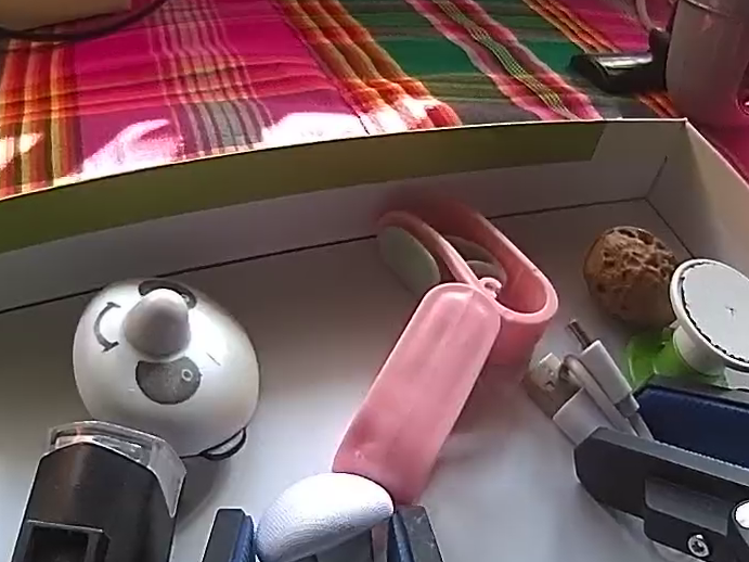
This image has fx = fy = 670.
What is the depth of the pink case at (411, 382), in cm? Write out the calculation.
True size ≈ 1.7 cm
Edge pixels: (382, 367), (462, 408)
Apparent size = √((462 − 382)² + (408 − 367)²) = 90 px
Depth = focal length × true size / apparent size = 670 × 1.7 / 90 = 12.7 cm
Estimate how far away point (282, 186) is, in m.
0.157
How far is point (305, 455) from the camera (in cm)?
14.3
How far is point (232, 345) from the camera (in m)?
0.140
